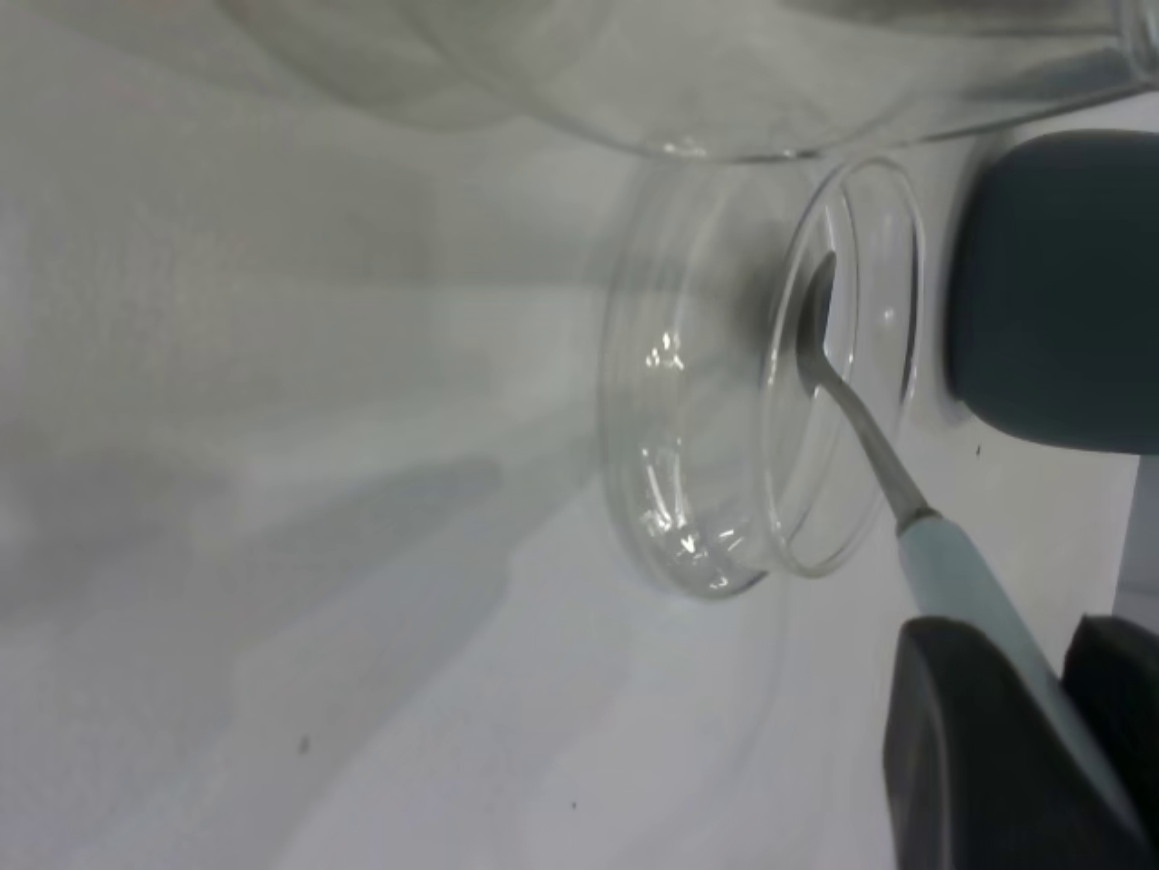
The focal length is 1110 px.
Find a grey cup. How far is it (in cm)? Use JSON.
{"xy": [1058, 289], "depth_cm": 30.2}
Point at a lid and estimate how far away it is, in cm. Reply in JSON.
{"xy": [707, 528], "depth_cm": 22.8}
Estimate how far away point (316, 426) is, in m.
0.13
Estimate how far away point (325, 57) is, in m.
0.13
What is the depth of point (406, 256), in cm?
14.2
